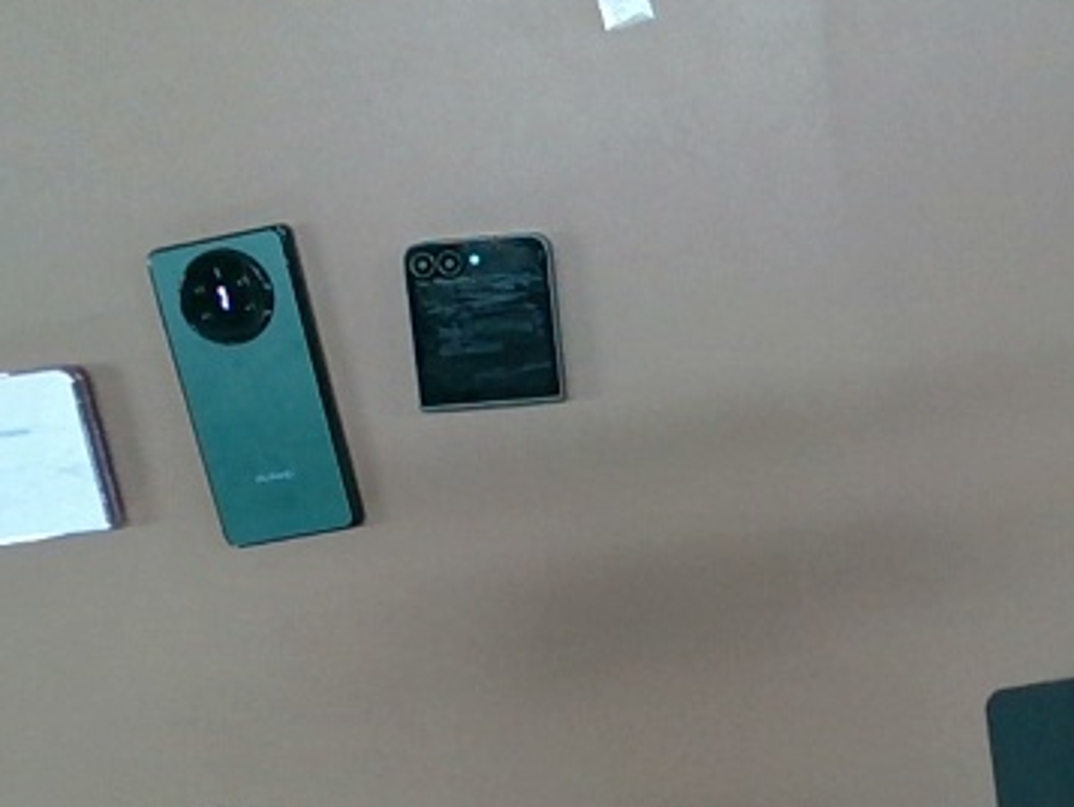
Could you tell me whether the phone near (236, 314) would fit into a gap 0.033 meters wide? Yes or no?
no
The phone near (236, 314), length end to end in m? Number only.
0.154
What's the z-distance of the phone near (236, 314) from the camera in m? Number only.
0.574
